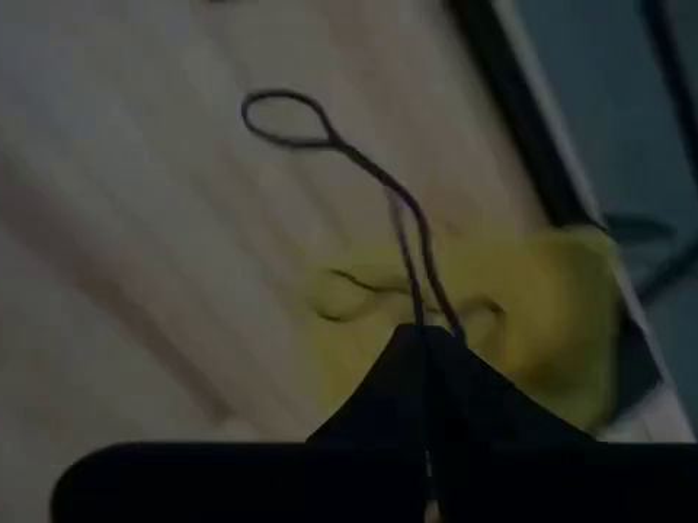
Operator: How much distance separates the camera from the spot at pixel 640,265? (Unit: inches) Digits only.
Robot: 54.5
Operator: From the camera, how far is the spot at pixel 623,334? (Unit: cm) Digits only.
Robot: 34.0
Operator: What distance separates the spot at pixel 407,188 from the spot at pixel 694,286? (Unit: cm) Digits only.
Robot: 159.2
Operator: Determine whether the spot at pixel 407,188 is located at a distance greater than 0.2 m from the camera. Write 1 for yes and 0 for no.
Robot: 1
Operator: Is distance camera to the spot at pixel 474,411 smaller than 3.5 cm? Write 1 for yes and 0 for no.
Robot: 0
